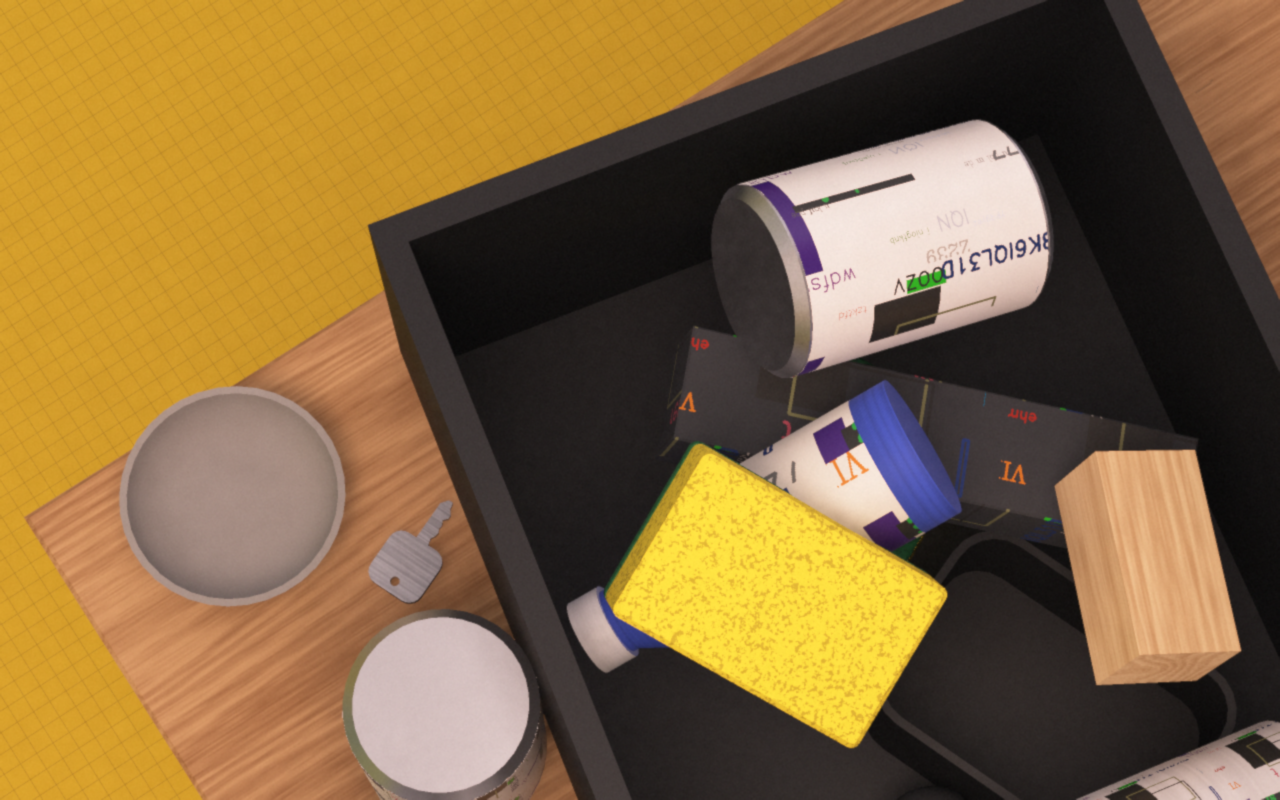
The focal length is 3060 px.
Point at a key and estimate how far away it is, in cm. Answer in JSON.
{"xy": [410, 559], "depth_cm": 126.3}
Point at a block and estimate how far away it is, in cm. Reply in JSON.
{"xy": [1146, 567], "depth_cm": 112.0}
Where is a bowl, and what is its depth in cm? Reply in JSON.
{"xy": [232, 496], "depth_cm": 127.0}
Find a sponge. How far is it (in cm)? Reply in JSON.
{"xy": [773, 595], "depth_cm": 108.7}
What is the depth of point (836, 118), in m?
1.185
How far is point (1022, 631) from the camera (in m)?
1.254
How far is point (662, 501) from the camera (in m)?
1.101
